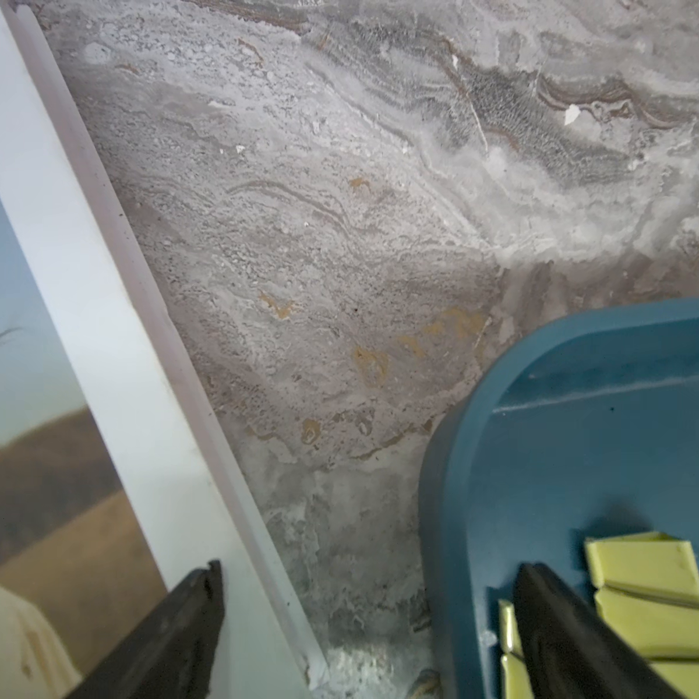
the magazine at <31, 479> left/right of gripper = left
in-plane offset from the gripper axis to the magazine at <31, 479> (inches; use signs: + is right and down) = -3.2, -0.8
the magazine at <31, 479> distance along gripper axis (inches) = 0.3
